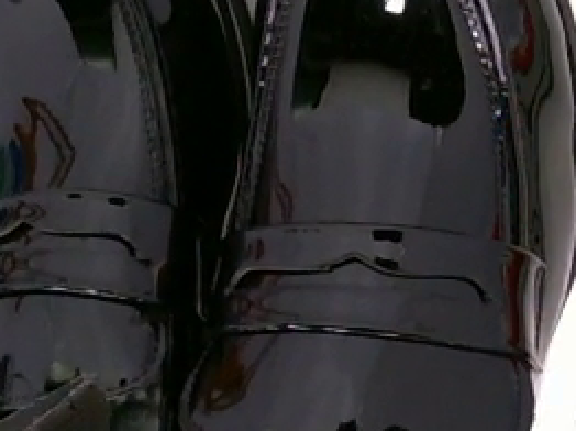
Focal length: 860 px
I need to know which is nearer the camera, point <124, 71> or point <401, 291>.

The nearer to the camera, of point <124, 71> and point <401, 291>, is point <401, 291>.

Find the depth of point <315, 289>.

From where the picture was taken, point <315, 289> is about 0.210 meters away.

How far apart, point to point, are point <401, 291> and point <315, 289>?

Measured in 3D, the distance from point <401, 291> to point <315, 289> is 0.021 meters.

